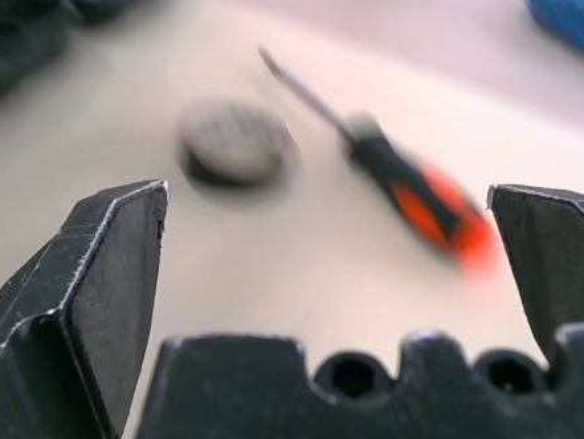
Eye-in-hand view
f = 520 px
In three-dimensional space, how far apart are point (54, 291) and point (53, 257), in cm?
0.7
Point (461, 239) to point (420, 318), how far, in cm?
4.3
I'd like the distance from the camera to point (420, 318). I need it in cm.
20.9
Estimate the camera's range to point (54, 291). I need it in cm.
6.2
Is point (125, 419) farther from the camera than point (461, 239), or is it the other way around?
point (461, 239)
